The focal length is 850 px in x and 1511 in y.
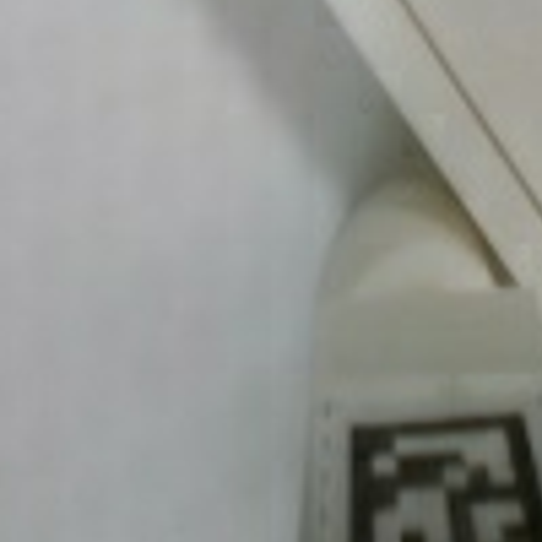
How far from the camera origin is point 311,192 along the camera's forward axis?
153mm

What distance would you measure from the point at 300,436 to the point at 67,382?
42 millimetres

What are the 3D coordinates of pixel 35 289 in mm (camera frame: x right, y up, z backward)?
(-40, -2, -158)

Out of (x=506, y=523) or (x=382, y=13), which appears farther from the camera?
(x=382, y=13)

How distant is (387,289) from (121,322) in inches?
2.05

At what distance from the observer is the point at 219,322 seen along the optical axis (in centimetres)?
15.8

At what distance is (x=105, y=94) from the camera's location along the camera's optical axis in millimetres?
152

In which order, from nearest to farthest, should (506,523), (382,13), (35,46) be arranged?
(506,523), (382,13), (35,46)

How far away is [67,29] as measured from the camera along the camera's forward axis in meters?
0.151

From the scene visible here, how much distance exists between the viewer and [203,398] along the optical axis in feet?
0.524

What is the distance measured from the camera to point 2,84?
15.3 centimetres

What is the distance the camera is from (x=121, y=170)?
0.506ft

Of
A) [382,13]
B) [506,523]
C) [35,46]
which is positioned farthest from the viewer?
[35,46]

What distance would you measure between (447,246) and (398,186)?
18mm

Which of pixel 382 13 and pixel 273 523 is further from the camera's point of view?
pixel 273 523

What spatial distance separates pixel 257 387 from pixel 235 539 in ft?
0.058

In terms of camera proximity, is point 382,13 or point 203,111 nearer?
point 382,13

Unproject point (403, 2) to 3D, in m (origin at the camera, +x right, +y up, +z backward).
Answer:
(0.019, 0.022, -0.122)

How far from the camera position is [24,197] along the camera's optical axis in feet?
0.512

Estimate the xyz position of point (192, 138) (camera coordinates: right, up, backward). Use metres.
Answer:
(-0.013, 0.013, -0.153)

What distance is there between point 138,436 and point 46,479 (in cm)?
1.7

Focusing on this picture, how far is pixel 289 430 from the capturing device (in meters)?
0.160

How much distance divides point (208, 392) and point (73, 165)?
32 millimetres
